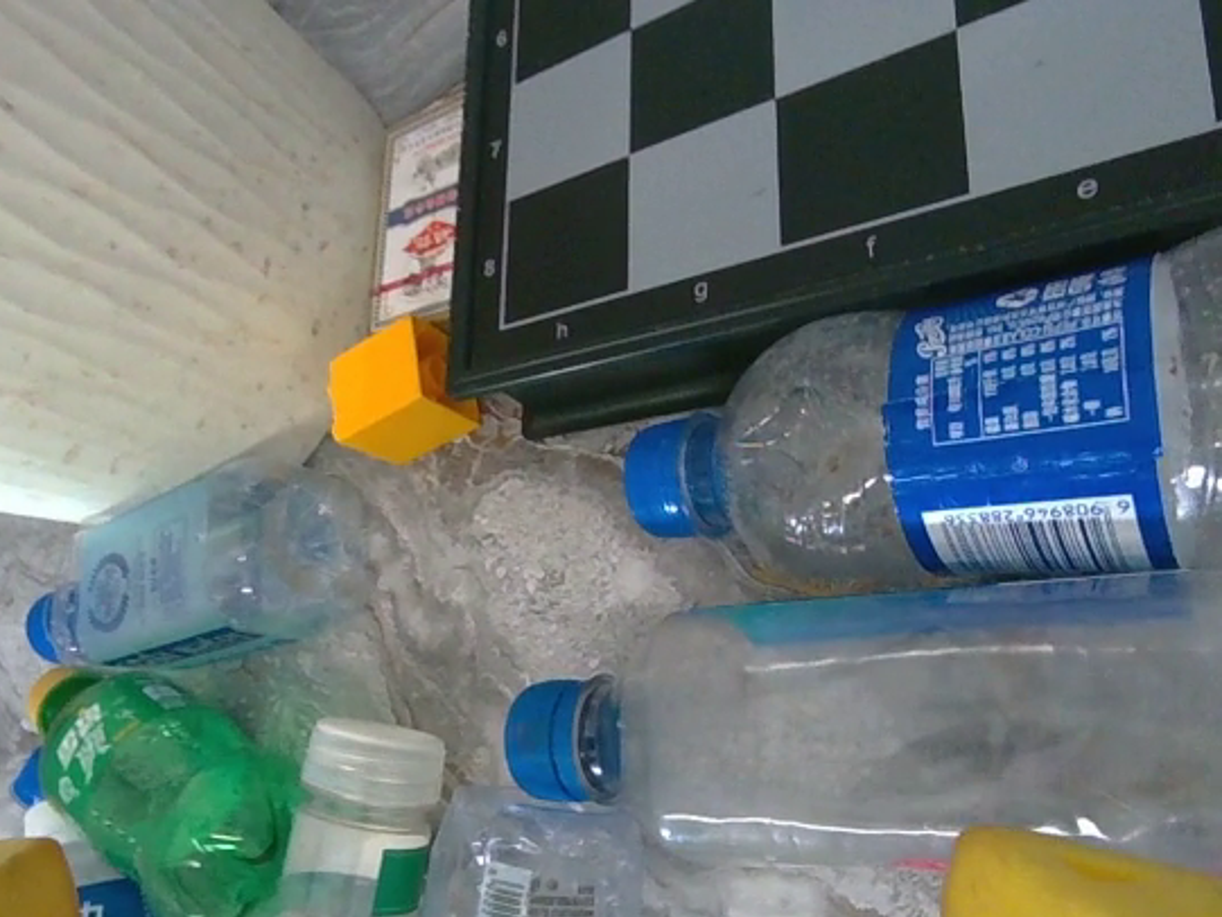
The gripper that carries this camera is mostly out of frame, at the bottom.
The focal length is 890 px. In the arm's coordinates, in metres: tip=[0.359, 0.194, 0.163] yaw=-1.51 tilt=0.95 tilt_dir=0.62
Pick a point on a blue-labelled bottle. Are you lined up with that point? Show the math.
Blue-labelled bottle: at (997, 430)
Where the gripper would land if it went straight down: (808, 852)
Error right in the image ~ 0.045 m
Error up in the image ~ 0.068 m
Image right, in the arm's axes = (cos(yaw), sin(yaw)) = (cos(-1.51), sin(-1.51)) = (0.061, -0.998)
Image up, in the arm's axes = (-sin(yaw), cos(yaw)) = (0.998, 0.061)
Move = error right * image right + error up * image up = 0.045 * (0.061, -0.998) + 0.068 * (0.998, 0.061) = (0.071, -0.041) m
Target = tip + move = (0.359, 0.194) + (0.071, -0.041) = (0.430, 0.153) m
Length of the move = sqrt(0.071**2 + (-0.041)**2) = 0.082 m
Lined up (within 0.02 m)? 0.082 >= 0.02, so no
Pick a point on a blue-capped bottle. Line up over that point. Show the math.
Blue-capped bottle: at (861, 723)
Where the gripper would land if it went straight down: (808, 852)
Error right in the image ~ 0.013 m
Error up in the image ~ 0.022 m
Image right, in the arm's axes = (cos(yaw), sin(yaw)) = (cos(-1.51), sin(-1.51)) = (0.061, -0.998)
Image up, in the arm's axes = (-sin(yaw), cos(yaw)) = (0.998, 0.061)
Move = error right * image right + error up * image up = 0.013 * (0.061, -0.998) + 0.022 * (0.998, 0.061) = (0.023, -0.012) m
Target = tip + move = (0.359, 0.194) + (0.023, -0.012) = (0.382, 0.182) m
Length of the move = sqrt(0.023**2 + (-0.012)**2) = 0.026 m
Lined up before the move (within 0.02 m)? 0.026 >= 0.02, so no
